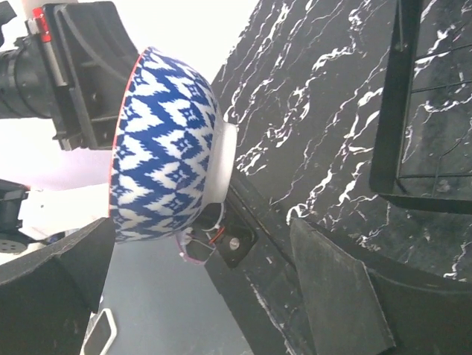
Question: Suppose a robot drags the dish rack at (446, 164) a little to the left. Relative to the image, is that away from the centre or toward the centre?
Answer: toward the centre

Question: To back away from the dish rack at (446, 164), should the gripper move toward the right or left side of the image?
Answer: left

